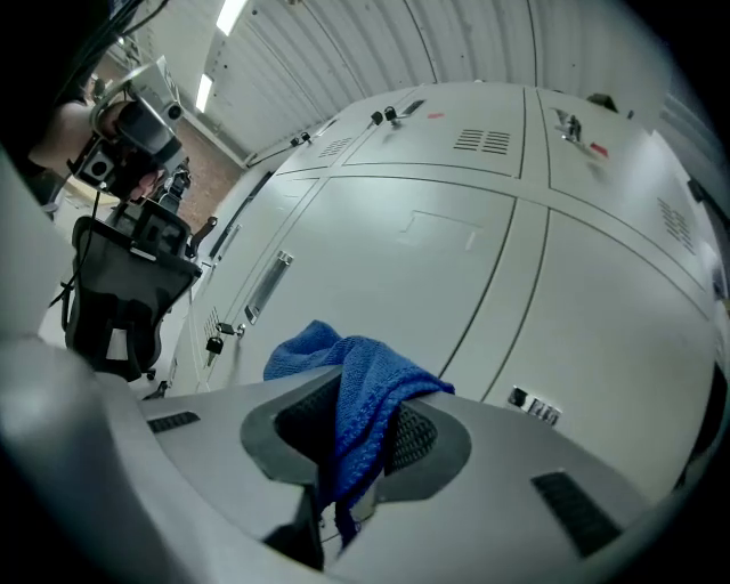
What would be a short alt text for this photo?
Gripper holding a blue cloth by pale lockers

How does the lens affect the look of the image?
Strong fisheye distortion with dark corners

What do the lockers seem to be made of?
Painted metal

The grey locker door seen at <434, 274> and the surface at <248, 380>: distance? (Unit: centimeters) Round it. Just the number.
24

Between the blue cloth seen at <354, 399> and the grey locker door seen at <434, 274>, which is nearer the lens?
blue cloth

